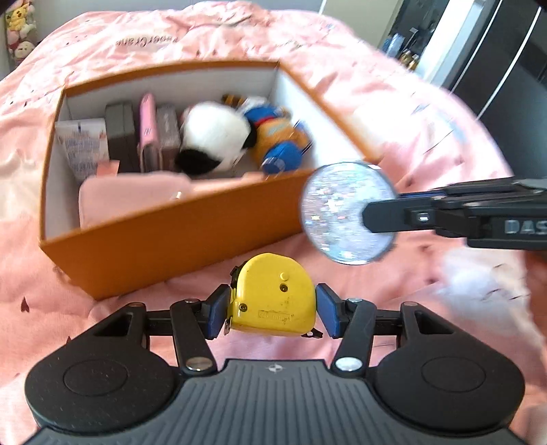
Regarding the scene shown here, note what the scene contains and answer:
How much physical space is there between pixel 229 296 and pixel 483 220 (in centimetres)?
13.7

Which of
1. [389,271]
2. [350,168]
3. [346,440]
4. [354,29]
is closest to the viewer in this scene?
[346,440]

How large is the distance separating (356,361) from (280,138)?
0.922 feet

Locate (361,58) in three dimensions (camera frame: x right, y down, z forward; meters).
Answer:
(0.301, -0.586, 0.703)

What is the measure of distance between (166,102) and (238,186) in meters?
0.217

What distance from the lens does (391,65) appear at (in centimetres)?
74.6

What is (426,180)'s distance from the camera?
0.317 m

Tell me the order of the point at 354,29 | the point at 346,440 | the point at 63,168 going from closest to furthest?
1. the point at 346,440
2. the point at 63,168
3. the point at 354,29

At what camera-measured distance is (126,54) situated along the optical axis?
17.40 inches

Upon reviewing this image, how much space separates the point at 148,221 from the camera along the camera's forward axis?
0.481 ft

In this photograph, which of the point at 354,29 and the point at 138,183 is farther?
the point at 354,29

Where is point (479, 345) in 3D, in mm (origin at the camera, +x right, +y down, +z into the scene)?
(64, 37, 54)

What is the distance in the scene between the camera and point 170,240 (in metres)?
0.177

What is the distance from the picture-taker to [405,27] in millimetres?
2944

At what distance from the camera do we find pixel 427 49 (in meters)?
2.237

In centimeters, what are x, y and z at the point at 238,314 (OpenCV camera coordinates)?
(-1.9, 4.5, 12.9)

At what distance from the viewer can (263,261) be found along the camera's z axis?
0.144 m

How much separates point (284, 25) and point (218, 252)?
1057 millimetres

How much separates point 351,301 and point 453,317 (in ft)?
0.535

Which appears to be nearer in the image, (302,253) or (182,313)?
(182,313)

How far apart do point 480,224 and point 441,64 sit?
2.300 metres

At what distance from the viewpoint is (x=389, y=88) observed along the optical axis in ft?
1.534

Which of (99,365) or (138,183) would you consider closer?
(99,365)
